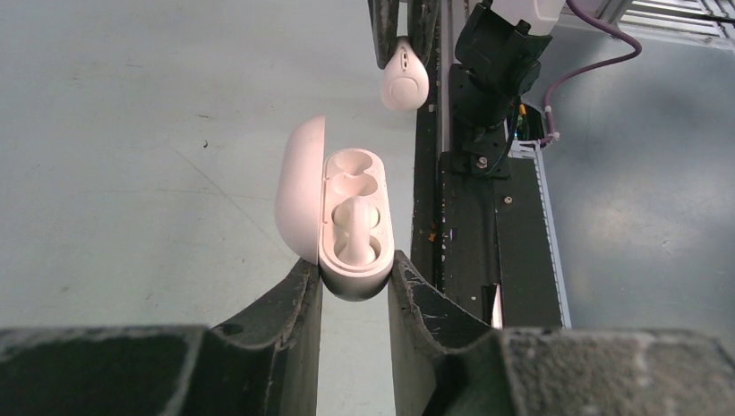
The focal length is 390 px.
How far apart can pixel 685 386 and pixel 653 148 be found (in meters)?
0.61

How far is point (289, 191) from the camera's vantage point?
118 mm

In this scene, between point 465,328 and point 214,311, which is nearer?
point 465,328

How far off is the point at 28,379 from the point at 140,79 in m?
0.58

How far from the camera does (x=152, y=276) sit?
0.37 metres

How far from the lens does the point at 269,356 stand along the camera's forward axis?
53mm

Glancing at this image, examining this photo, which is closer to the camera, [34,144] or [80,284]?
[80,284]

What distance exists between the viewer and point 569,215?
44.7 cm

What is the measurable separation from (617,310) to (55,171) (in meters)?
0.62

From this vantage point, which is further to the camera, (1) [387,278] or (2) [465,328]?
(1) [387,278]

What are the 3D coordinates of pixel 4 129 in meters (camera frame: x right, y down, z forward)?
(-0.423, -0.092, 0.442)

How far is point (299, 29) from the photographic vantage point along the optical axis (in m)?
0.59

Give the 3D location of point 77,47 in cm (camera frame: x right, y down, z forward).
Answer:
(-40.1, -22.1, 52.5)

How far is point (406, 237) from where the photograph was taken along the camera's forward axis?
0.41m

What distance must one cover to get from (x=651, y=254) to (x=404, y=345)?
464 millimetres

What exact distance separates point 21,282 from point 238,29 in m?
0.43

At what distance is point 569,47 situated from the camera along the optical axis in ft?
2.05

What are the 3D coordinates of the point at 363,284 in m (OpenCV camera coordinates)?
(-0.001, 0.023, 0.116)

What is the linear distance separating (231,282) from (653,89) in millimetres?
659

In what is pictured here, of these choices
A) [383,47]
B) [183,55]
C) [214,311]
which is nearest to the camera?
[383,47]

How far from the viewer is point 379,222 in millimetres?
129

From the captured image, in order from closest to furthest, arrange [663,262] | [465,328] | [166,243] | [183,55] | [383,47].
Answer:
[465,328] < [383,47] < [166,243] < [663,262] < [183,55]

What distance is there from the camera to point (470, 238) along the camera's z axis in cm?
41.8
